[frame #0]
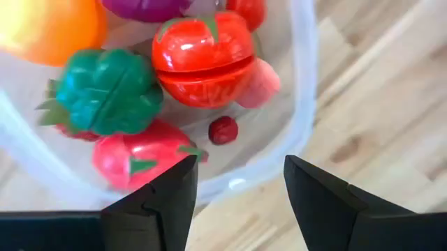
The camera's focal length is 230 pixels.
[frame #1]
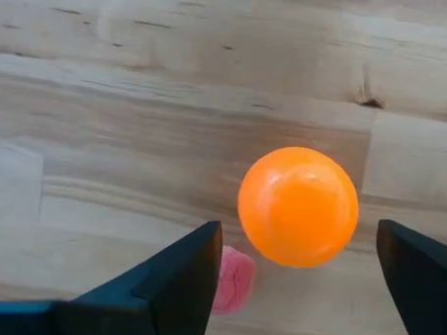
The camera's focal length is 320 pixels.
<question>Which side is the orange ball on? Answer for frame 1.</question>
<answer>right</answer>
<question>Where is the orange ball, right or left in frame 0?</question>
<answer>left</answer>
